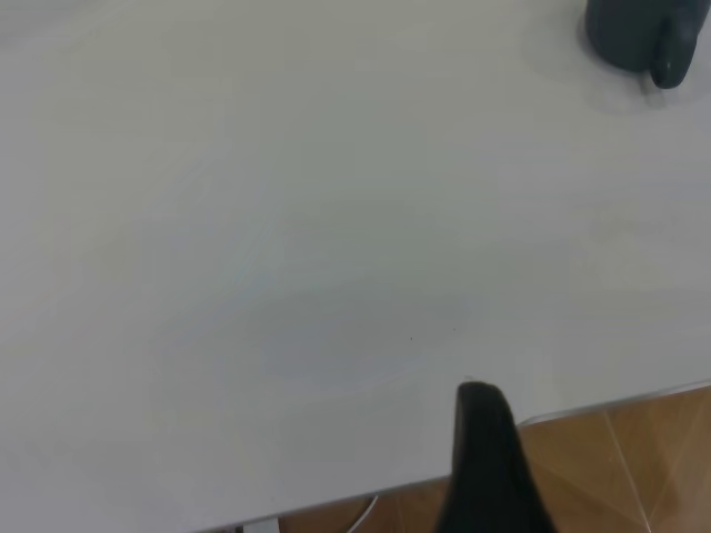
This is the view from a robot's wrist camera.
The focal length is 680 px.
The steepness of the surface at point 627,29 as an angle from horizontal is 87°.
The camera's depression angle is 64°.
